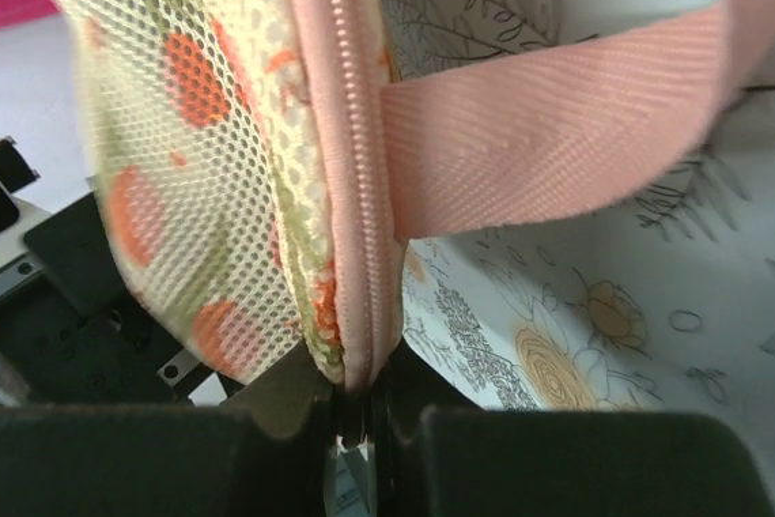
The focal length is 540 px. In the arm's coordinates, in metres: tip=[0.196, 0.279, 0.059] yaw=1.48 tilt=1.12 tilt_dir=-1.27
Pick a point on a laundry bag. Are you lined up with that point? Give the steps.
Laundry bag: pixel (494, 139)
Spot straight below the gripper: (494, 245)
Error right in the image ≈ 0.001 m
Error up in the image ≈ 0.076 m
Image right, in the arm's axes = (cos(yaw), sin(yaw)) = (cos(1.48), sin(1.48)) = (0.091, 0.996)
Image up, in the arm's axes = (-sin(yaw), cos(yaw)) = (-0.996, 0.091)
Move = error right · image right + error up · image up = 0.001 · (0.091, 0.996) + 0.076 · (-0.996, 0.091) = (-0.076, 0.008) m
Target = tip + move = (0.196, 0.279) + (-0.076, 0.008) = (0.120, 0.287) m
Length of the move = √((-0.076)² + 0.008²) = 0.076 m
Lined up (within 0.02 m)? 0.076 ≥ 0.02, so no
